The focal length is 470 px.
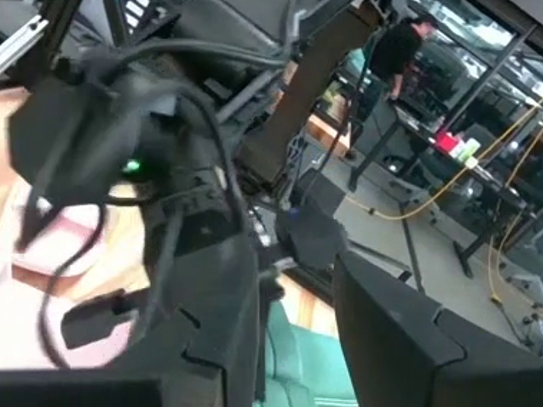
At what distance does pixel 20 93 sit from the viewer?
2.143 ft

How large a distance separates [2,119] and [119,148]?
1.535 feet

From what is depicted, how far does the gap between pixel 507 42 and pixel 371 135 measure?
1.29 m

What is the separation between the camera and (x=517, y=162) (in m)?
3.97

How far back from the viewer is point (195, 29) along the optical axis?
27.3 centimetres

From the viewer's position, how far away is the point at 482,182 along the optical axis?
13.388ft

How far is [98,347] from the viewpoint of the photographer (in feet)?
1.23

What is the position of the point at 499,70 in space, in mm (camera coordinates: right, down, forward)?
(1848, -1078, 3770)

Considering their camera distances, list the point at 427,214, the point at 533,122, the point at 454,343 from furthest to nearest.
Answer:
the point at 427,214 → the point at 533,122 → the point at 454,343

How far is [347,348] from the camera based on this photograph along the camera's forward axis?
0.09m

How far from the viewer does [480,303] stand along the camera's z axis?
12.480ft

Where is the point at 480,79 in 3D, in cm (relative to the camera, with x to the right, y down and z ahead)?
(171.9, -102.1, 382.3)

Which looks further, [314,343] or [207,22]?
[314,343]

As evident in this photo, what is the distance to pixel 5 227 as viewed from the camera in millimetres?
452

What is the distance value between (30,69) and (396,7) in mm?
510

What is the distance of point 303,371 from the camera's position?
39.9 cm

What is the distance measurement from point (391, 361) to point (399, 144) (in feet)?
13.94

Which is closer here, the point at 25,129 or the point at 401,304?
the point at 401,304

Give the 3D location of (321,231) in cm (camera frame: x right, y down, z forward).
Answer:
(3.3, 1.8, 30.7)

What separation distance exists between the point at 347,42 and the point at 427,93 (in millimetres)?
3758

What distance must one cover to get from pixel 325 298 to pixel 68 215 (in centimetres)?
38.4

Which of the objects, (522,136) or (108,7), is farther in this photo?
(522,136)

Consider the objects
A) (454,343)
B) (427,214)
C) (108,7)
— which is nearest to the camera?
(454,343)
